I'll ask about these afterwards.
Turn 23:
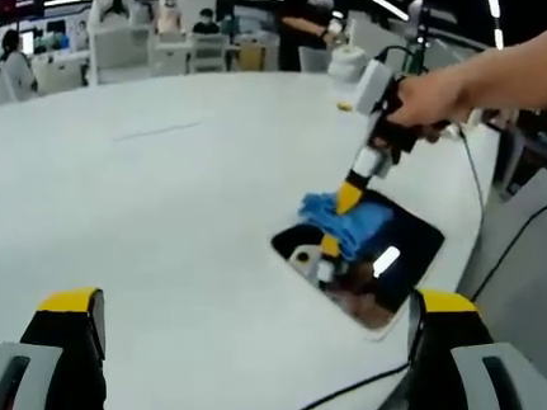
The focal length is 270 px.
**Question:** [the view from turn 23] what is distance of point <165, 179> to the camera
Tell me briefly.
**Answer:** Roughly 38.4 cm from the viewpoint.

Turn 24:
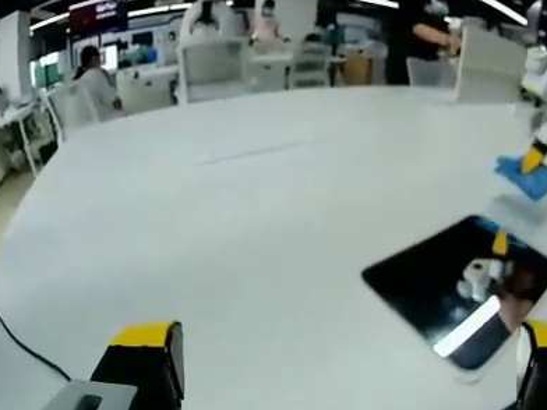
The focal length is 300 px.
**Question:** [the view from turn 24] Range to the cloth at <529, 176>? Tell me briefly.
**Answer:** Its depth is about 32.9 cm.

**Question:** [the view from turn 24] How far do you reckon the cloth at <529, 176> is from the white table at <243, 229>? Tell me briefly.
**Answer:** Just about 44.1 cm.

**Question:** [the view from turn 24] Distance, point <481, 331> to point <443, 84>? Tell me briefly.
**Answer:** Roughly 177.2 cm in a straight line.

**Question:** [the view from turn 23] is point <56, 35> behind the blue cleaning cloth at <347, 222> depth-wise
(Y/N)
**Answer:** Y

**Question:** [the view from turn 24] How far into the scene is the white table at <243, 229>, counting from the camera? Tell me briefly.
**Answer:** I'd estimate 38.8 cm.

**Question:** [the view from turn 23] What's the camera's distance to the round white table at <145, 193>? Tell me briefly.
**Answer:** 35.0 cm or so.

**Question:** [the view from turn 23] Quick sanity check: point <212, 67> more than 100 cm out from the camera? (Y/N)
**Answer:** Y

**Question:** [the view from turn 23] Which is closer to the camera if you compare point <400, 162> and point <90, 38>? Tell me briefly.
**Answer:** I'd say point <400, 162>.

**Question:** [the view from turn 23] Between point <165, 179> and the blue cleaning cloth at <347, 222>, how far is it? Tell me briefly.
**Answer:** Somewhere around 26.8 cm.

